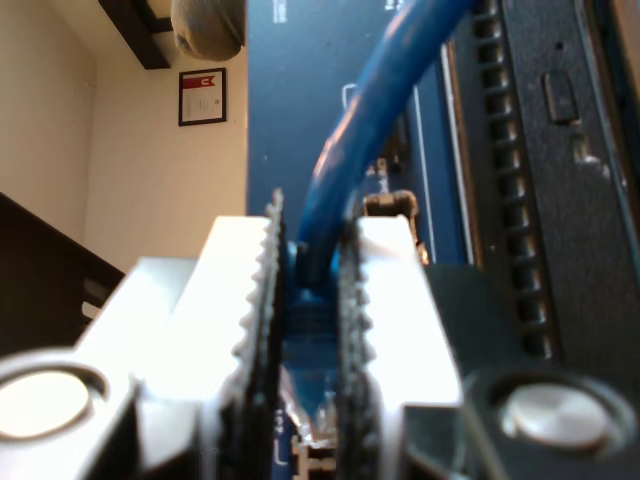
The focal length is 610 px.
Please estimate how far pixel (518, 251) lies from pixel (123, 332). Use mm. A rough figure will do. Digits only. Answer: 80
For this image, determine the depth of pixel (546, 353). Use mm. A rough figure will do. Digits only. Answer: 116
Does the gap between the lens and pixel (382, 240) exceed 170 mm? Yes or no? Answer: No
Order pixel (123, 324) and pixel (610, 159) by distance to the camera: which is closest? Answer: pixel (123, 324)
